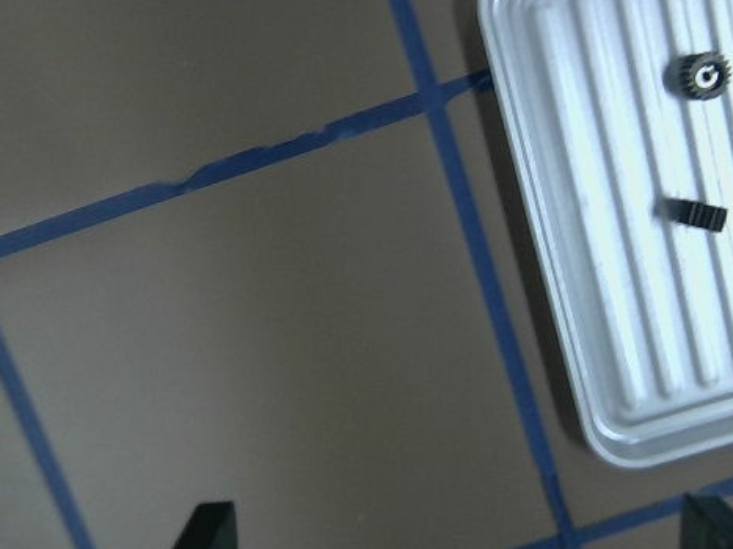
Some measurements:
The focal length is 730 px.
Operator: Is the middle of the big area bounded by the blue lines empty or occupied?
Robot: It is empty.
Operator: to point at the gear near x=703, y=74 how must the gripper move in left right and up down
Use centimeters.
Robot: I'd say 13.0 cm to the right and 12.0 cm up.
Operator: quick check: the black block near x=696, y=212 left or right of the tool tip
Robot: Should be right.
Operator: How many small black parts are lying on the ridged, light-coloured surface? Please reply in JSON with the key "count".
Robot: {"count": 2}
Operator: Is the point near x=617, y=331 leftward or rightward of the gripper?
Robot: I'd say right.
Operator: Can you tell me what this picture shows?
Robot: It shows a brownish surface marked with crossing blue lines, with a pale ridged tray on the right holding a couple of small black parts.
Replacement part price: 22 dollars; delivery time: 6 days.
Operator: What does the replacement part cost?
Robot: 22 dollars
